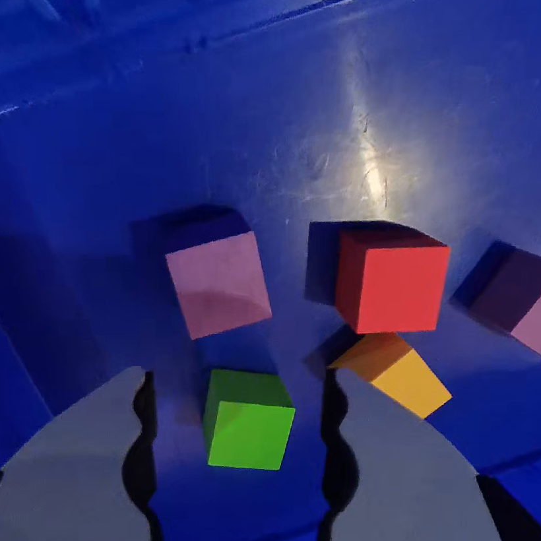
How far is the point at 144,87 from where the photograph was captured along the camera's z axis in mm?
160

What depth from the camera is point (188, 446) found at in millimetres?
190

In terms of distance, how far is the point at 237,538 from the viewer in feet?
0.68

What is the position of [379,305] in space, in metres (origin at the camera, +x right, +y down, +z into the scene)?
(0.032, 0.013, 0.162)

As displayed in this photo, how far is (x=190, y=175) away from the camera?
0.17 meters

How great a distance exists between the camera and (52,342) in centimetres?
17.0

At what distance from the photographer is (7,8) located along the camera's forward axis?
8.4 centimetres

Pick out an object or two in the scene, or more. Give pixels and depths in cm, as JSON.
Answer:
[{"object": "green cube", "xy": [249, 425], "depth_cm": 16.4}, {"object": "red cube", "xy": [393, 284], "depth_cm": 16.1}, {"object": "orange cube", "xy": [403, 377], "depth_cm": 17.0}]

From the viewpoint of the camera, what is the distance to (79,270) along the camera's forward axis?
16.7 cm

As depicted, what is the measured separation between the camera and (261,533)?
0.21m
